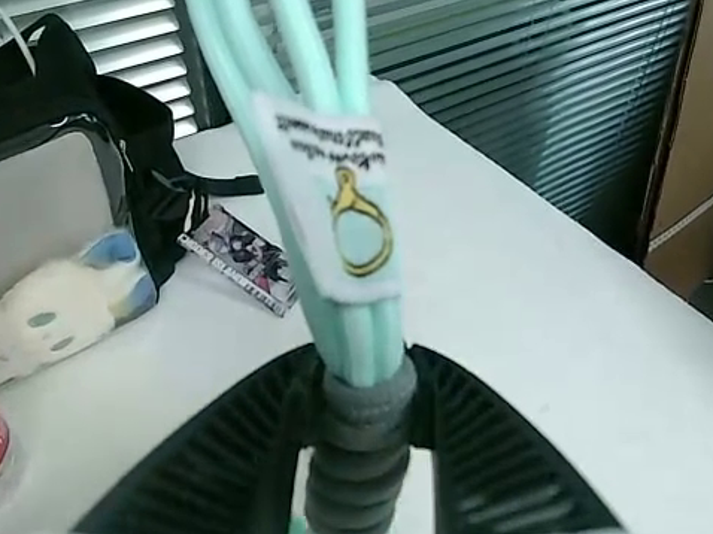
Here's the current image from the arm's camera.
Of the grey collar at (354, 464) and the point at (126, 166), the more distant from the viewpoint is the point at (126, 166).
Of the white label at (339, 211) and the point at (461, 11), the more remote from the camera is the point at (461, 11).
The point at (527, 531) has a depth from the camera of 0.084 meters.
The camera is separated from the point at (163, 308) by 0.518 meters.
